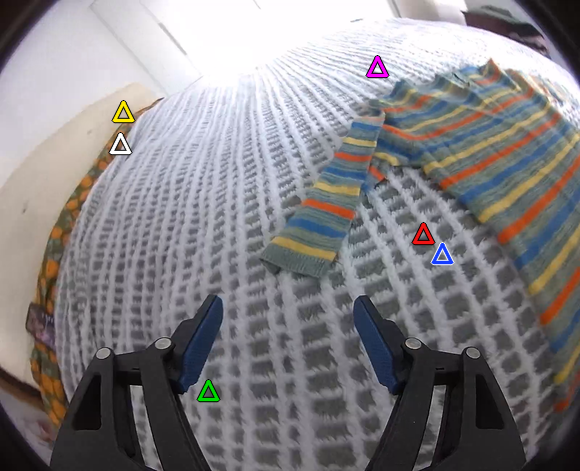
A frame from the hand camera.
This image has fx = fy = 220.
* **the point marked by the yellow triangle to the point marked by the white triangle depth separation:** 11 centimeters
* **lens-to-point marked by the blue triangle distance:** 15 centimeters
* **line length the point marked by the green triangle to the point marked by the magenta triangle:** 66 centimeters
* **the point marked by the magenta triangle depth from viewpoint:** 38 centimeters
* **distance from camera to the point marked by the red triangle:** 16 centimeters
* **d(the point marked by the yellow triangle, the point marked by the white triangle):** 31 centimeters
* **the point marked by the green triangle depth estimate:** 17 centimeters
